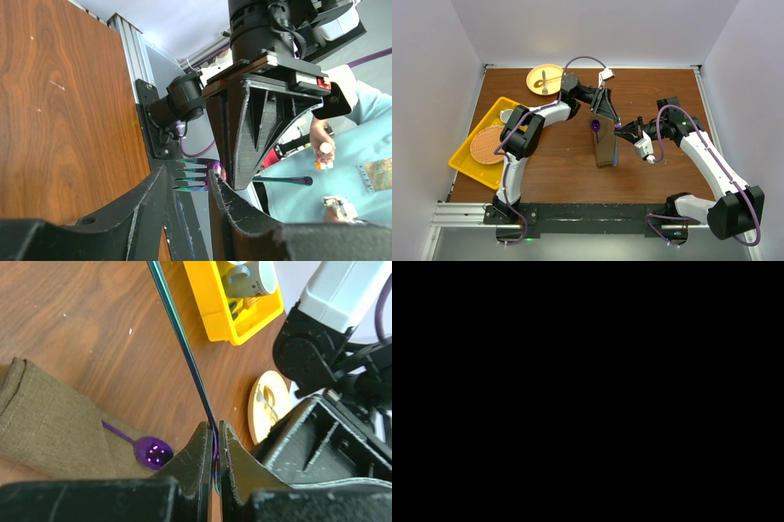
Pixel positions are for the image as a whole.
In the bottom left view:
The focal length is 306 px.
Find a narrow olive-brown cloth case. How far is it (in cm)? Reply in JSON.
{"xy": [49, 423], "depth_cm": 28.1}
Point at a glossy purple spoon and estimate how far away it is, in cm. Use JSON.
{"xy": [152, 451], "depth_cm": 37.4}
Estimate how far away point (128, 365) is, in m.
0.39
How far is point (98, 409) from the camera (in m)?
0.33
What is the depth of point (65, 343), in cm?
32.6
